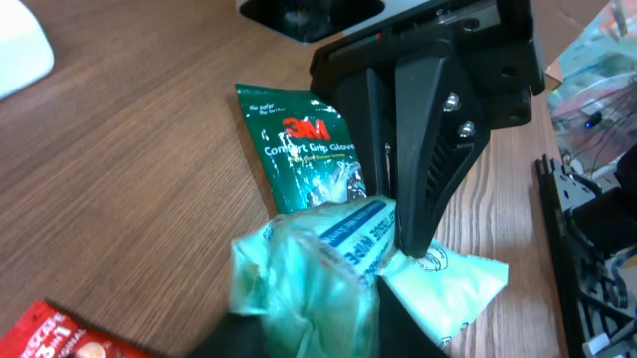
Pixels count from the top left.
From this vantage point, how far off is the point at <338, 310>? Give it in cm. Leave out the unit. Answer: 8.6
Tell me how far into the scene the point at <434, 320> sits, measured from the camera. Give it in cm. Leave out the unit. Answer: 10.2
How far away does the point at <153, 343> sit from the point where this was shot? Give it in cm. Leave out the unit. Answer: 21.3
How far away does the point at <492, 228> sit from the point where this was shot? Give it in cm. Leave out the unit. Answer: 39.1
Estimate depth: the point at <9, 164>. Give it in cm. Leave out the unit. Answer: 25.0
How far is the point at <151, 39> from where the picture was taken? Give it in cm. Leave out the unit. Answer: 39.1
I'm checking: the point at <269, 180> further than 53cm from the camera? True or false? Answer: False.
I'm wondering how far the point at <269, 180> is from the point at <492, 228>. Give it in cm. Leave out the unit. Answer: 27.7
